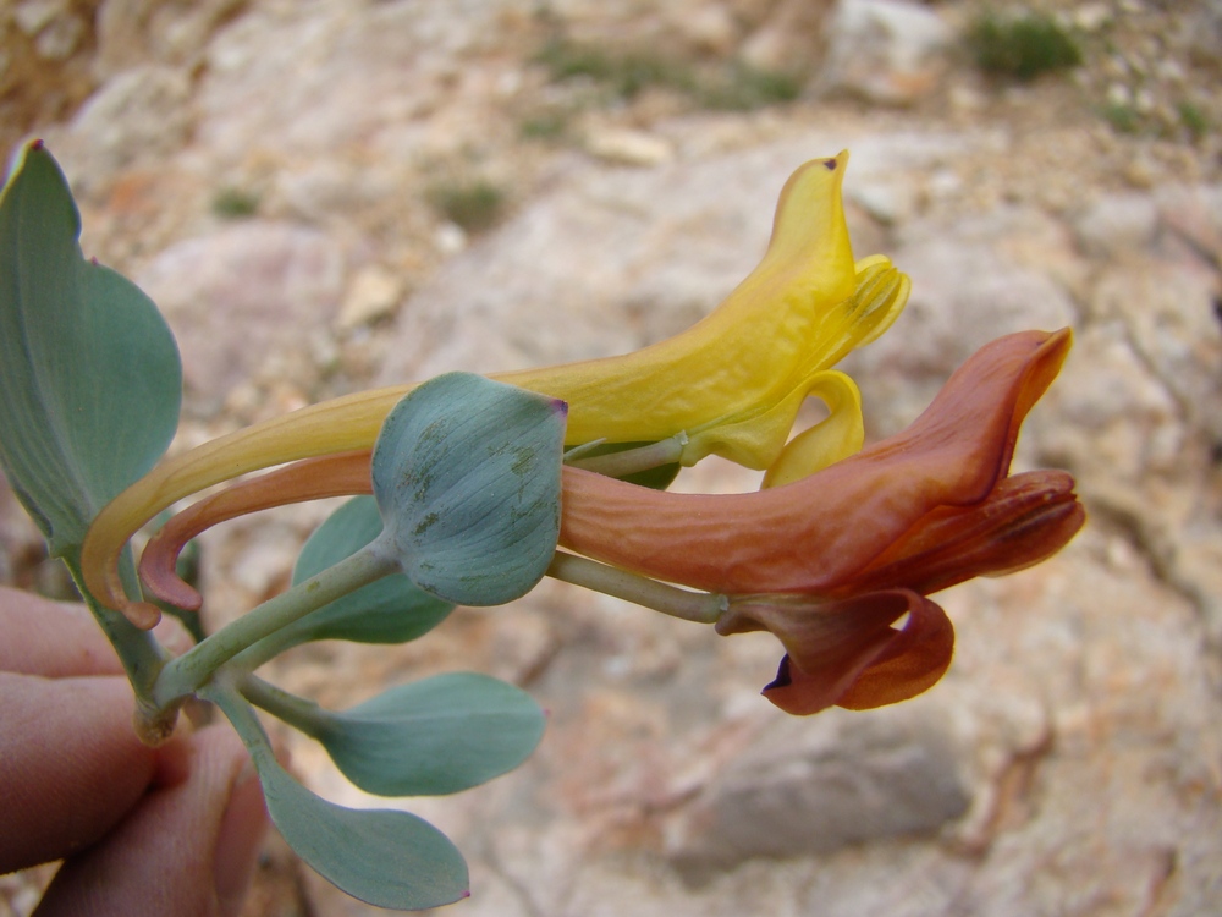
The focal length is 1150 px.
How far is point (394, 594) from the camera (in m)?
0.085
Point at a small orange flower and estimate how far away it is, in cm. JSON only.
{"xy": [801, 536], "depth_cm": 6.0}
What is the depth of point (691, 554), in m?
0.062
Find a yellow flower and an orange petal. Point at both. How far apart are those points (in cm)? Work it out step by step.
Yellow flower: at (626, 391), depth ≈ 6.7 cm
Orange petal: at (829, 498), depth ≈ 6.0 cm
Gap across the image ≈ 1.2 cm
Depth gap = 6.7 − 6.0 = 0.7 cm
Distance = √(gap across the image² + depth gap²) = √(1.2² + 0.7²) = 1.4 cm
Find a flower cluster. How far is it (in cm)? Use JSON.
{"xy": [743, 410], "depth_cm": 6.6}
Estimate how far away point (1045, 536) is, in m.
0.060
